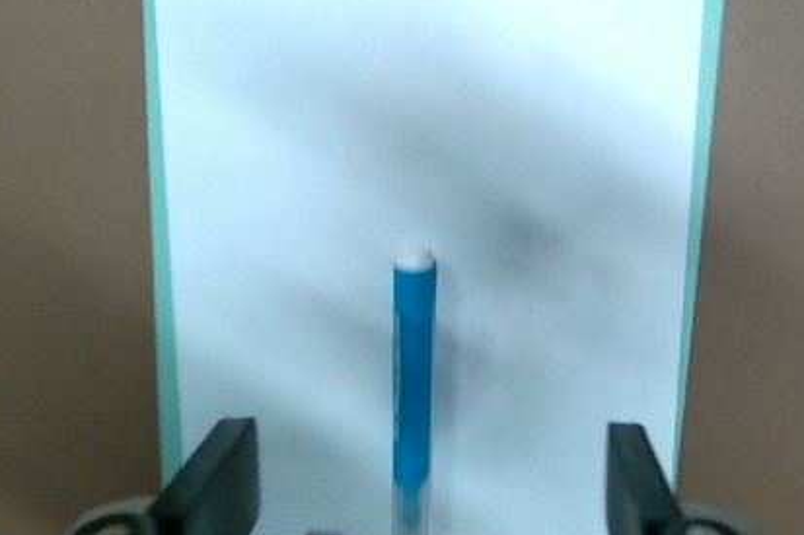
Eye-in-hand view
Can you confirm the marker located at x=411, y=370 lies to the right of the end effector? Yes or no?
no

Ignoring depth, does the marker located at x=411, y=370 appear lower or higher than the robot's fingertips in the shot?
higher

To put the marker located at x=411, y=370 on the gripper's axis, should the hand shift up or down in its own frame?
down

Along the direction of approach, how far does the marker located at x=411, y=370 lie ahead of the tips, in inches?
5.2 in

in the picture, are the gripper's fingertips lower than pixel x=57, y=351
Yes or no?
yes

